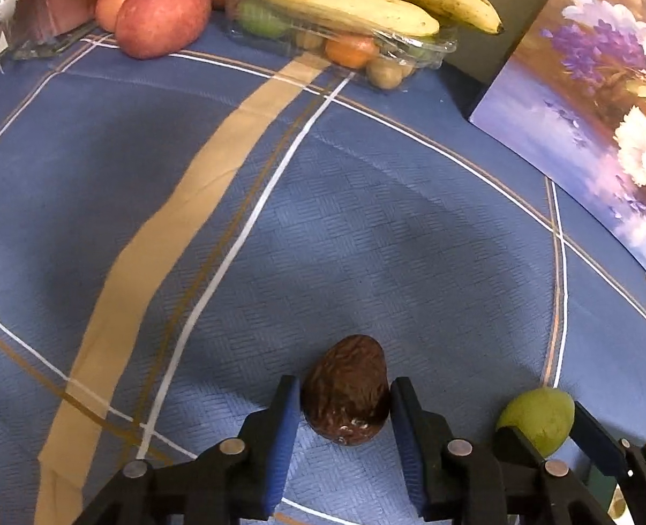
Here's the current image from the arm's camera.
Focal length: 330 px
Comparing the dark brown avocado @ column 344, row 398 and the point at column 174, row 252, the more distant object is the point at column 174, row 252.
The blue checked tablecloth @ column 336, row 242 sits 16 centimeters from the camera.
The distance from the camera to the mango @ column 537, row 419 comes out to 12 centimeters.
Between the point at column 422, row 86 and the point at column 157, row 398, the lens is nearest to the point at column 157, row 398.
From the lens, the point at column 180, row 212 is about 15 centimeters away.
